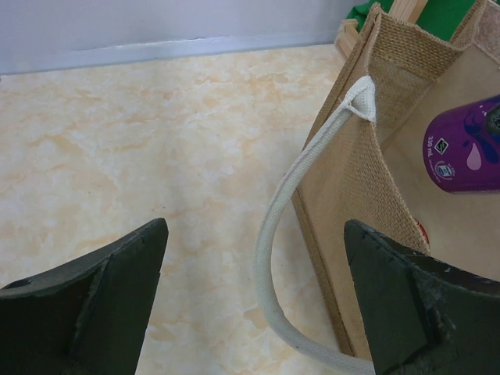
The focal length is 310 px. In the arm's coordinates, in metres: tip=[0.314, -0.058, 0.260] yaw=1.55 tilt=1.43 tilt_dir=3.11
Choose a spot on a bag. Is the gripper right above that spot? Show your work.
Bag: at (369, 177)
Where the gripper would land: (244, 315)
Offset right in the image ≈ 0.066 m
Offset up in the image ≈ 0.036 m
Image right, in the arm's axes = (cos(yaw), sin(yaw)) = (cos(1.55), sin(1.55)) = (0.021, 1.000)
Image up, in the arm's axes = (-sin(yaw), cos(yaw)) = (-1.000, 0.021)
Move = offset right × image right + offset up × image up = 0.066 × (0.021, 1.000) + 0.036 × (-1.000, 0.021) = (-0.035, 0.067) m
New position = tip + move = (0.314, -0.058) + (-0.035, 0.067) = (0.279, 0.009) m
Length of the move = √((-0.035)² + 0.067²) = 0.076 m
Lined up (within 0.02 m)? 0.076 ≥ 0.02, so no
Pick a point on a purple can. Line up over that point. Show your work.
Purple can: at (462, 137)
Where the gripper would land: (244, 315)
Offset right in the image ≈ 0.140 m
Offset up in the image ≈ 0.075 m
Image right, in the arm's axes = (cos(yaw), sin(yaw)) = (cos(1.55), sin(1.55)) = (0.021, 1.000)
Image up, in the arm's axes = (-sin(yaw), cos(yaw)) = (-1.000, 0.021)
Move = offset right × image right + offset up × image up = 0.140 × (0.021, 1.000) + 0.075 × (-1.000, 0.021) = (-0.072, 0.142) m
New position = tip + move = (0.314, -0.058) + (-0.072, 0.142) = (0.242, 0.084) m
Length of the move = √((-0.072)² + 0.142²) = 0.159 m
Lined up before the move (within 0.02 m)? 0.159 ≥ 0.02, so no
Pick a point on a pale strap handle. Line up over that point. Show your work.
Pale strap handle: at (358, 101)
Where the gripper would land: (244, 315)
Offset right in the image ≈ 0.060 m
Offset up in the image ≈ 0.076 m
Image right, in the arm's axes = (cos(yaw), sin(yaw)) = (cos(1.55), sin(1.55)) = (0.021, 1.000)
Image up, in the arm's axes = (-sin(yaw), cos(yaw)) = (-1.000, 0.021)
Move = offset right × image right + offset up × image up = 0.060 × (0.021, 1.000) + 0.076 × (-1.000, 0.021) = (-0.075, 0.062) m
New position = tip + move = (0.314, -0.058) + (-0.075, 0.062) = (0.239, 0.004) m
Length of the move = √((-0.075)² + 0.062²) = 0.097 m
Lined up before the move (within 0.02 m)? 0.097 ≥ 0.02, so no
